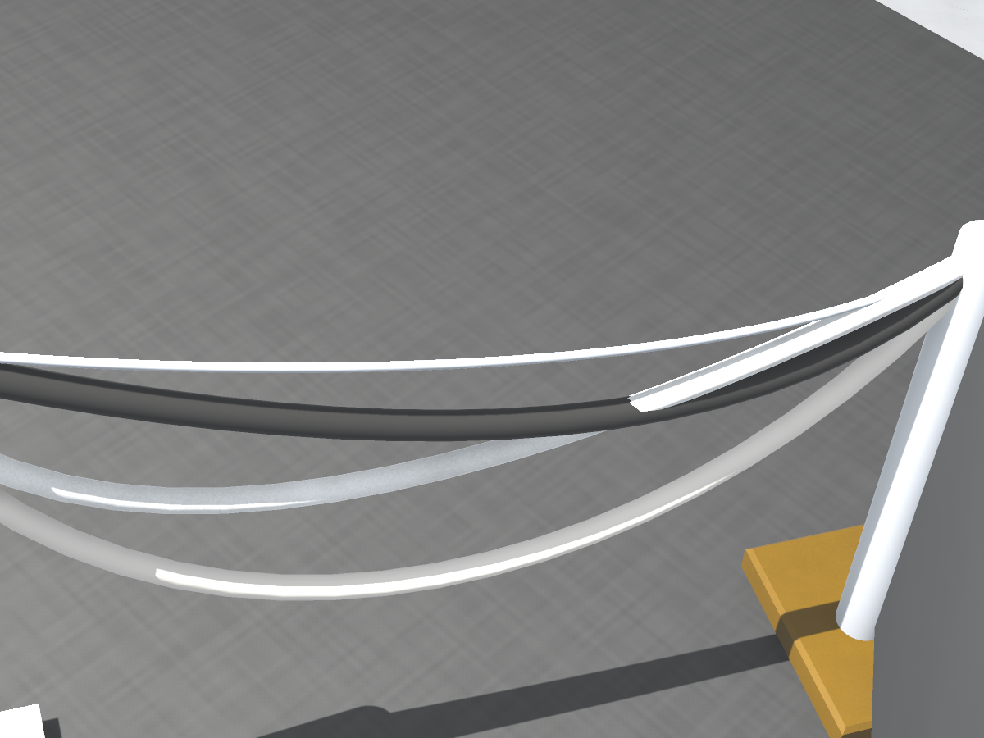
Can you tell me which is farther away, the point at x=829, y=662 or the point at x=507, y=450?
The point at x=829, y=662.

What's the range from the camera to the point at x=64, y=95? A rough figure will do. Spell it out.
Ninety-nine centimetres.

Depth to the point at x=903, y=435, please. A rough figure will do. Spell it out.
Sixty-eight centimetres.

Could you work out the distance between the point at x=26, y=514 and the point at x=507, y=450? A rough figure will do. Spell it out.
Fifteen centimetres.

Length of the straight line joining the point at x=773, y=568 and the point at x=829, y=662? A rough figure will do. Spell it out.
Five centimetres.

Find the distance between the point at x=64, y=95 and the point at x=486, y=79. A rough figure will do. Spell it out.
Twenty-two centimetres.

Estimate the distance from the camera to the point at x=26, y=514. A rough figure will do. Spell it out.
Fifty-seven centimetres.

